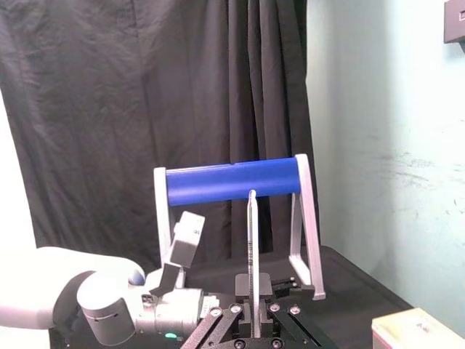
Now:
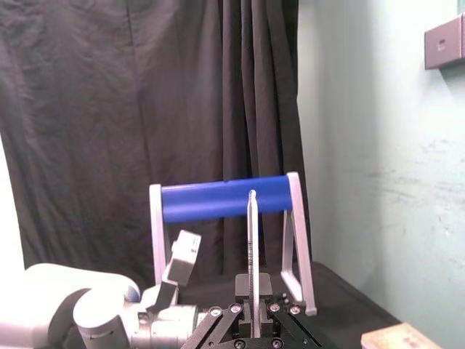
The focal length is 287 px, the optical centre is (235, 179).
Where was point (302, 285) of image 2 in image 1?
[311, 269]
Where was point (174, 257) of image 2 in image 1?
[176, 239]
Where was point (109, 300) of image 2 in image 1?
[113, 283]
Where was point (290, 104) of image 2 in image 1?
[299, 84]
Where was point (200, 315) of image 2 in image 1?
[205, 298]
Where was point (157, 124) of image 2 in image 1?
[162, 108]
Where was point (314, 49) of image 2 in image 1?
[324, 27]
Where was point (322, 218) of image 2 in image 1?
[331, 202]
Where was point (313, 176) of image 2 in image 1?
[322, 160]
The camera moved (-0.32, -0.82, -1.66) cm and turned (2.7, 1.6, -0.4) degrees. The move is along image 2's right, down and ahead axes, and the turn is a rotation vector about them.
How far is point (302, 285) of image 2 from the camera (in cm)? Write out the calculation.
Same point in image 1: (311, 269)
Lens distortion: small
With the camera's turn undone = (311, 269) rotated by (-2.7, -1.6, 0.4) degrees = (303, 284)
Parallax in x = 303 - 302 = 1 px, too small to triangulate
Estimated depth: about 56.3 cm
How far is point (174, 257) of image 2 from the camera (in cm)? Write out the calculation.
Same point in image 1: (176, 239)
Lens distortion: small
With the camera's turn undone = (176, 239) rotated by (-2.7, -1.6, 0.4) degrees = (166, 253)
Parallax in x = 166 - 174 = -8 px, too small to triangulate
Estimated depth: about 28.1 cm
